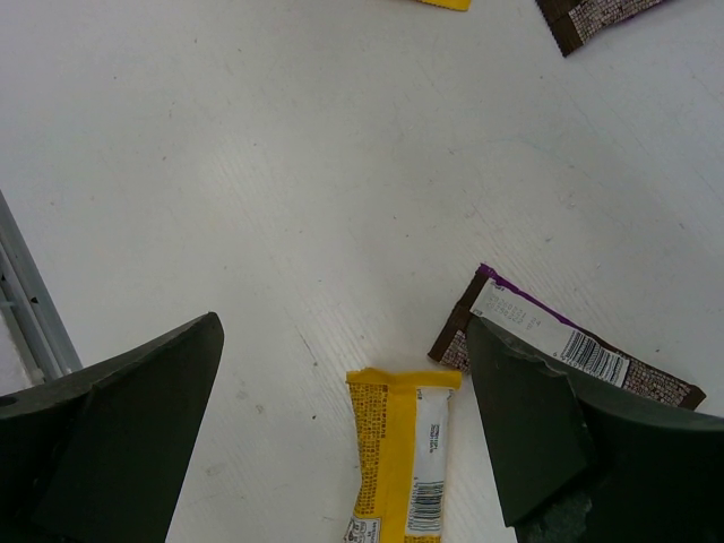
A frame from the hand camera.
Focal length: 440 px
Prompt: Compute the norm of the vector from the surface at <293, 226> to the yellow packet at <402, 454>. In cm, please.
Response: 15.4

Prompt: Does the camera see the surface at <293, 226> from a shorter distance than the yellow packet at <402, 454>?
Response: No

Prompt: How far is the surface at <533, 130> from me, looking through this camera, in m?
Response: 0.260

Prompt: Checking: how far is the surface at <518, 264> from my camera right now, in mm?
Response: 256

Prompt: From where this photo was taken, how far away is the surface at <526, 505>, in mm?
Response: 99

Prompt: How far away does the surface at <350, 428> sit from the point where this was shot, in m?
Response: 0.271

